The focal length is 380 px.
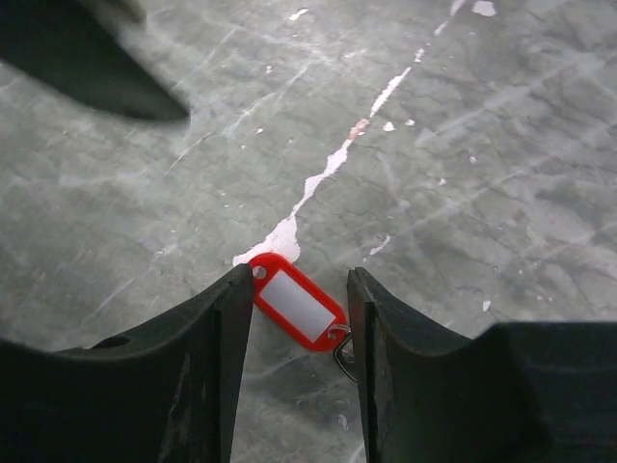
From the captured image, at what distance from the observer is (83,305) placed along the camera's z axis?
0.526ft

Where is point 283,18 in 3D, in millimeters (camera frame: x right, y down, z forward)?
(-13, -86, 154)

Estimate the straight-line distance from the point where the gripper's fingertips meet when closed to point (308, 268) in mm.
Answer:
5

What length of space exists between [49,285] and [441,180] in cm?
17.0

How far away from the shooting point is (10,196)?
16.2 cm

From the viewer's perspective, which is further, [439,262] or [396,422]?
[439,262]

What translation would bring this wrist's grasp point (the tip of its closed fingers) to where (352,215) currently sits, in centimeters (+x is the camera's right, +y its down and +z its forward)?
(1.8, -2.2, 0.4)

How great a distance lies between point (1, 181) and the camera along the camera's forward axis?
0.531 feet

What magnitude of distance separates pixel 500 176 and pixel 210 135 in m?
0.118

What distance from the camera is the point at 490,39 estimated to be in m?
0.149

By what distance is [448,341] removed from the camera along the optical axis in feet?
0.242

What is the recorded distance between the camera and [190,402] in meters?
0.079

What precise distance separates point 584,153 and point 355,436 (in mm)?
146

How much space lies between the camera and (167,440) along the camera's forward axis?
0.071 metres

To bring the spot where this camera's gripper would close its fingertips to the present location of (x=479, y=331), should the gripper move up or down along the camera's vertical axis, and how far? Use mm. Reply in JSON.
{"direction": "down", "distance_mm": 24}

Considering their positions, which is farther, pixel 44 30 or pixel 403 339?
pixel 44 30

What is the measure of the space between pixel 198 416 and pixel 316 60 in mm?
133

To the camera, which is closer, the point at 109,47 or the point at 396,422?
the point at 396,422

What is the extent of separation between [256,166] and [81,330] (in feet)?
0.337

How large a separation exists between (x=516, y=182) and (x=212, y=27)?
138 millimetres

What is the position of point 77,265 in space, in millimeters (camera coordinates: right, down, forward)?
(-102, 16, 160)

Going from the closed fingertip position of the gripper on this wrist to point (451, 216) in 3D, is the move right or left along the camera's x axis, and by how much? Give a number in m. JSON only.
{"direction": "right", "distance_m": 0.057}

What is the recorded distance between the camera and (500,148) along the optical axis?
0.149m

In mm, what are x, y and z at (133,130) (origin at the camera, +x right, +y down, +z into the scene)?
(-76, -41, 158)

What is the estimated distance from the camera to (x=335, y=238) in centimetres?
15.4
